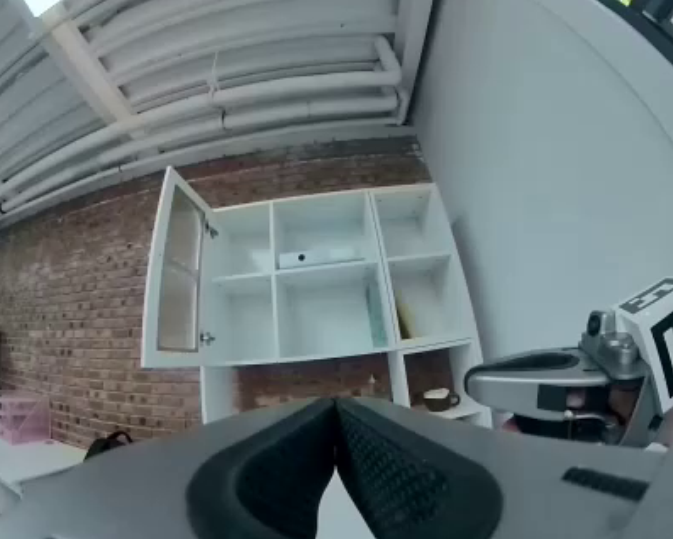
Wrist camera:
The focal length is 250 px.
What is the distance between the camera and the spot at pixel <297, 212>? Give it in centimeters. 118 cm or so.
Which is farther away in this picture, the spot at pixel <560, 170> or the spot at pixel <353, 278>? I think the spot at pixel <353, 278>.
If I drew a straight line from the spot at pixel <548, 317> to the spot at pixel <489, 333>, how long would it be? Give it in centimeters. Close to 37 cm.
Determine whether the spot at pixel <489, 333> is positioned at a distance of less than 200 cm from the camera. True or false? true
